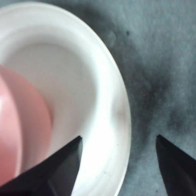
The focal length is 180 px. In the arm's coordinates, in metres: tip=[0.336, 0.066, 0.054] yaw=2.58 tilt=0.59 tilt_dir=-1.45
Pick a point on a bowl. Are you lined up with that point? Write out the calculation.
Bowl: pixel (9, 135)
Going straight down, the gripper lands at: (125, 139)
Error right in the image ≈ -0.124 m
Error up in the image ≈ -0.005 m, ignoring height (the point only appears above the landing spot because of the viewpoint)
Image right, in the arm's axes = (cos(yaw), sin(yaw)) = (cos(2.58), sin(2.58)) = (-0.846, 0.533)
Image up, in the arm's axes = (-sin(yaw), cos(yaw)) = (-0.533, -0.846)
Move = error right · image right + error up · image up = -0.124 · (-0.846, 0.533) + (-0.005) · (-0.533, -0.846) = (0.108, -0.062) m
New position = tip + move = (0.336, 0.066) + (0.108, -0.062) = (0.444, 0.004) m
Distance to move = √(0.108² + (-0.062)²) = 0.125 m
Lined up (within 0.02 m)? 0.125 ≥ 0.02, so no
